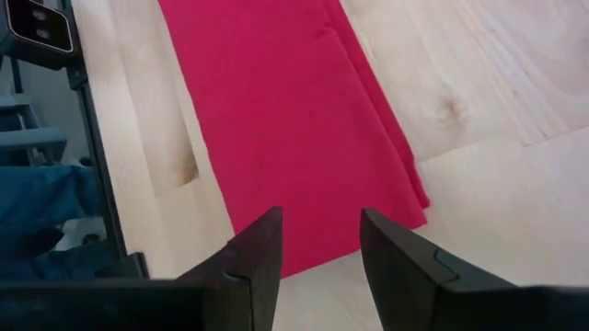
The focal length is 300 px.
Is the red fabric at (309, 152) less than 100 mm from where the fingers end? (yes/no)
yes
